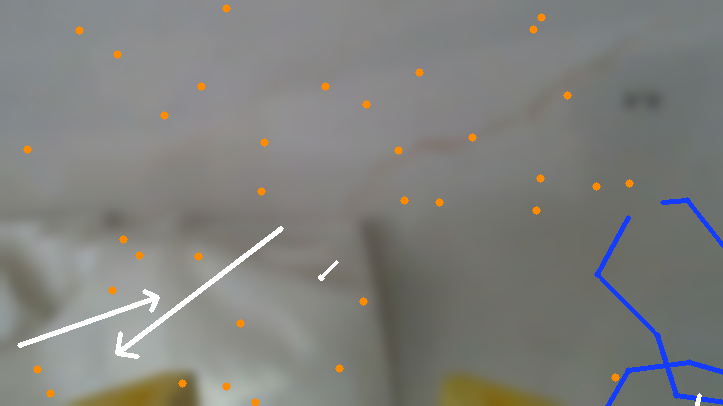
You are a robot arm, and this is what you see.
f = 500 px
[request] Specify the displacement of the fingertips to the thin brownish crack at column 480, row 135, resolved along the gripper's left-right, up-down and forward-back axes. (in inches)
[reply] right: 1.4, then up: 1.5, then forward: 1.6
